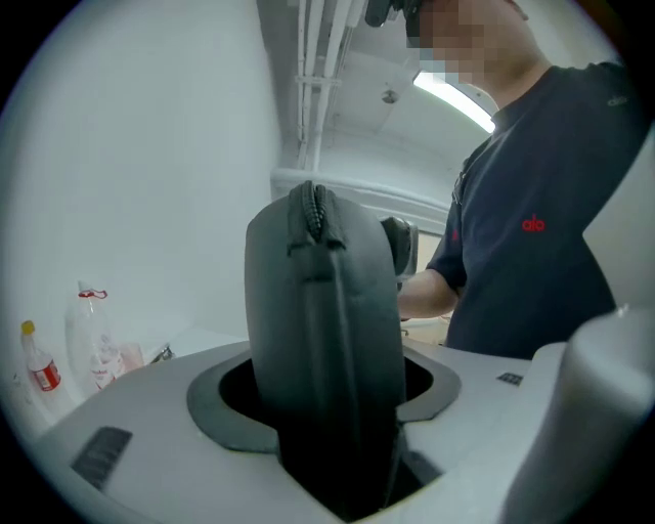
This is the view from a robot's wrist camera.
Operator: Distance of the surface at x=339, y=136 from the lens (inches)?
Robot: 82.8in
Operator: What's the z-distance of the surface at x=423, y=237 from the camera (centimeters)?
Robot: 277.7cm
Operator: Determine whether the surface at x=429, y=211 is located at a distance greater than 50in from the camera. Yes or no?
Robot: yes
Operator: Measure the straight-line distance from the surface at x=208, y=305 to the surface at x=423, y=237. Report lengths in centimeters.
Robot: 334.8cm
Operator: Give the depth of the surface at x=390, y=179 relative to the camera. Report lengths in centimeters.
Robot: 227.2cm
